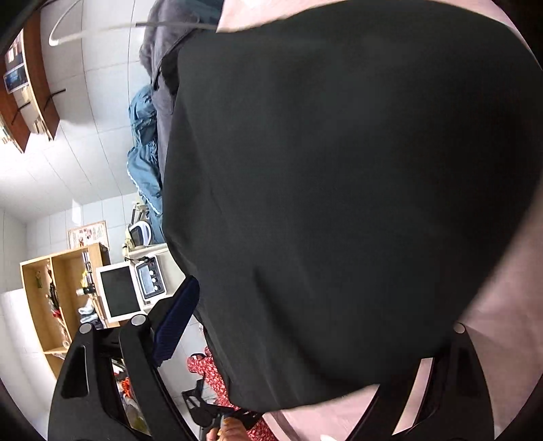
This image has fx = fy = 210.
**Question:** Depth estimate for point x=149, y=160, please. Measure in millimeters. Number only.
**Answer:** 1348

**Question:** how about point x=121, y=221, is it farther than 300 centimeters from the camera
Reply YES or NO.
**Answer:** NO

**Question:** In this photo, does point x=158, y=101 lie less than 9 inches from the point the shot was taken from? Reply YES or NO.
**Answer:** NO

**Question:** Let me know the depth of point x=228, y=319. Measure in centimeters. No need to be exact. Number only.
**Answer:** 23

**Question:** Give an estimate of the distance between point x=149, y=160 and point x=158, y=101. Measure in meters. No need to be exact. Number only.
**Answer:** 0.94

